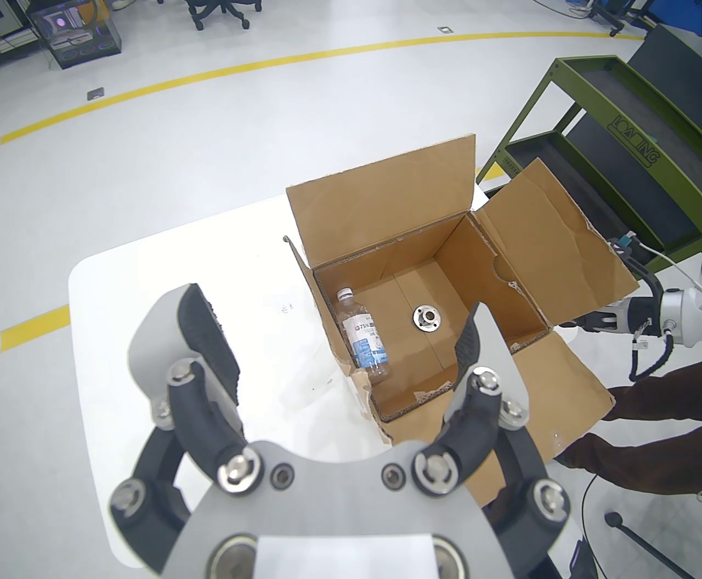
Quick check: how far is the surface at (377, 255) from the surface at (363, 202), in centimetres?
roughly 10.5 centimetres
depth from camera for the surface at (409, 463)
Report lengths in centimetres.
Its depth is about 6.3 centimetres.
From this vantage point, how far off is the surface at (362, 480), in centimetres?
6.0 centimetres from the camera.
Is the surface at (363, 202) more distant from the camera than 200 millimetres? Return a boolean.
true
